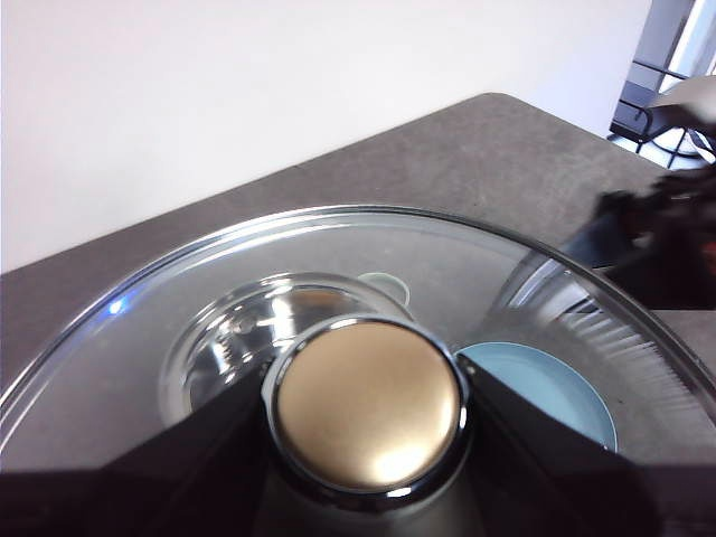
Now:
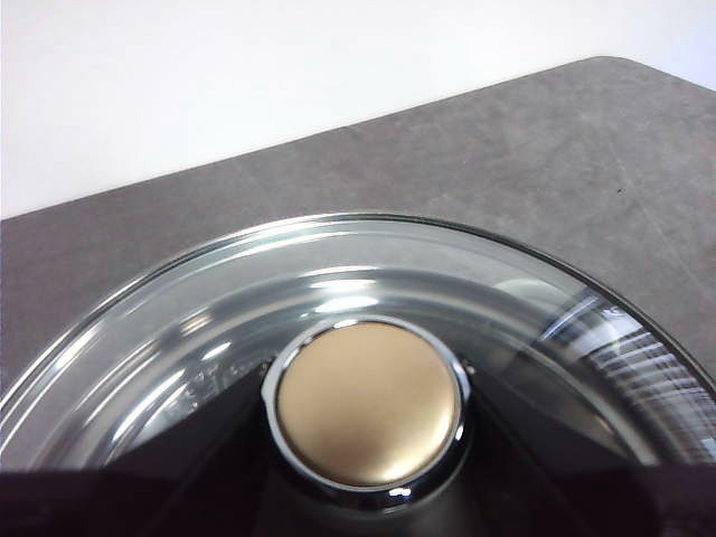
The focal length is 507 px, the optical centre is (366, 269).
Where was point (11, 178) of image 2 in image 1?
[76, 222]
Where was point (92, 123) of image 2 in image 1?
[126, 183]
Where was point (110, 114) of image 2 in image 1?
[137, 176]
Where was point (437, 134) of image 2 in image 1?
[360, 168]
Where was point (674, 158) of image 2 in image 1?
[517, 177]
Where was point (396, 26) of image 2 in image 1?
[325, 96]
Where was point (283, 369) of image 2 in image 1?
moved
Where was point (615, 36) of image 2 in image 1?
[496, 77]
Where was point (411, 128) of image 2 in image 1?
[341, 163]
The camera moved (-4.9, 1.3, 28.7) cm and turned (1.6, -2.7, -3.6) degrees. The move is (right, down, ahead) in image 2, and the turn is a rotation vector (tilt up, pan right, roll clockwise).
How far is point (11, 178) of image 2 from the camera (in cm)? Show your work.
Same point in image 1: (76, 222)
Lens distortion: small
Corrected for the turn = (76, 222) rotated by (-1.6, 2.7, 3.6) degrees = (111, 220)
Disparity in x = 111 - 11 = 100 px
Pixels from centre = 111 - 366 = -255 px
Depth = (focal length · move right - pixels from centre · move ahead) / disparity = (507 · (-4.9) - (-255) · 28.7) / 100 = (-2484.3 - (-7318.5)) / 100 = 4834.2 / 100 = 48.3 cm
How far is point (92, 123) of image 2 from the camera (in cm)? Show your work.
Same point in image 1: (126, 183)
Lens distortion: small
Corrected for the turn = (126, 183) rotated by (-1.6, 2.7, 3.6) degrees = (161, 185)
Disparity in x = 161 - 92 = 69 px
Pixels from centre = 161 - 366 = -205 px
Depth = (focal length · move right - pixels from centre · move ahead) / disparity = (507 · (-4.9) - (-205) · 28.7) / 69 = (-2484.3 - (-5883.5)) / 69 = 3399.2 / 69 = 49.3 cm
